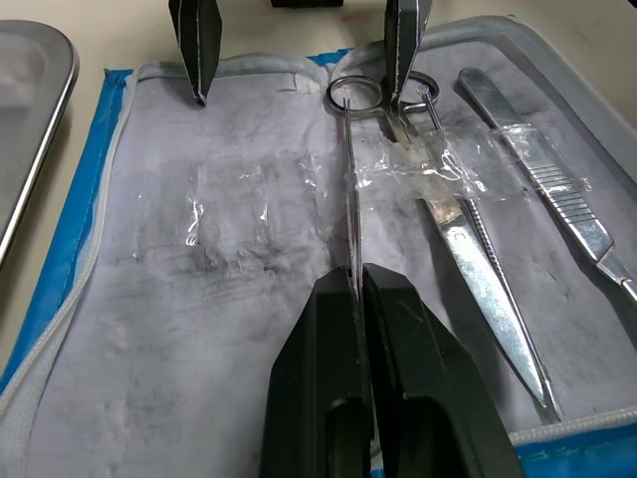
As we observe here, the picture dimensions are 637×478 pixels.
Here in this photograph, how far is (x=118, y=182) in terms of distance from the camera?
126 millimetres

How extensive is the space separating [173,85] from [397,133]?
92 millimetres

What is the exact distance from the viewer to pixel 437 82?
0.500ft

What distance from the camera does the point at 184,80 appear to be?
159mm

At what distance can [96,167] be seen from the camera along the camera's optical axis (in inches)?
5.22

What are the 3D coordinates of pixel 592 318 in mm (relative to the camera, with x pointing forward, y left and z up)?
(96, -67, -20)

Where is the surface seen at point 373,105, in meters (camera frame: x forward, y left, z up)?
(0.148, -0.020, 0.050)

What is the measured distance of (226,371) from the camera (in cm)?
9.2

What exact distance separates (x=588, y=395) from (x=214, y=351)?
0.086 metres

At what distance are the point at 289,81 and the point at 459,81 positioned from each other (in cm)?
6.6

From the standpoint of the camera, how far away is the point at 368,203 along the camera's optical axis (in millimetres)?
118

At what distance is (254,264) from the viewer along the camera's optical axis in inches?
4.25

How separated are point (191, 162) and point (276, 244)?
0.147 ft

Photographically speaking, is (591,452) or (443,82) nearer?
(591,452)

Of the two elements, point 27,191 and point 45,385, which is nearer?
point 45,385

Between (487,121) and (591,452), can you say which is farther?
(487,121)

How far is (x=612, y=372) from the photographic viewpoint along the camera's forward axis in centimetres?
8.8

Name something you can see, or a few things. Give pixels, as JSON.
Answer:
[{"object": "ring-handled scissors", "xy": [401, 127]}]
